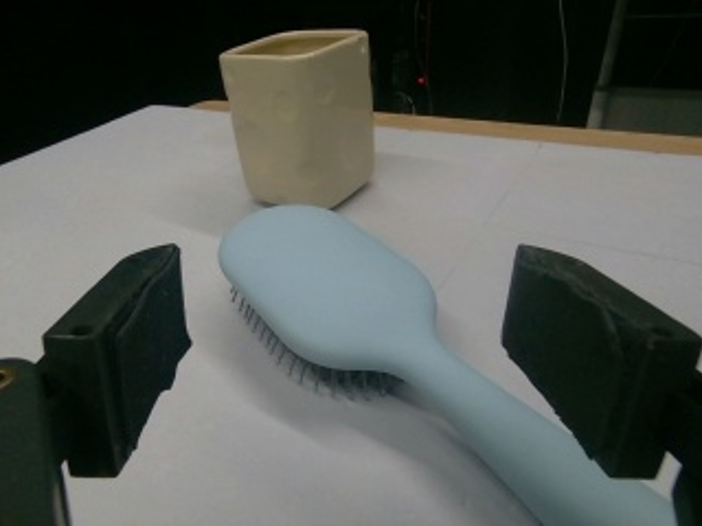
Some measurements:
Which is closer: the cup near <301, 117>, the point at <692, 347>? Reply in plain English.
Of the cup near <301, 117> and the point at <692, 347>, the shallower in depth is the point at <692, 347>.

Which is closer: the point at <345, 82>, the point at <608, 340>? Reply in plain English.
Of the point at <345, 82> and the point at <608, 340>, the shallower in depth is the point at <608, 340>.

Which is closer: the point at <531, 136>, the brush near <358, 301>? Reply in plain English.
Of the point at <531, 136> and the brush near <358, 301>, the shallower in depth is the brush near <358, 301>.

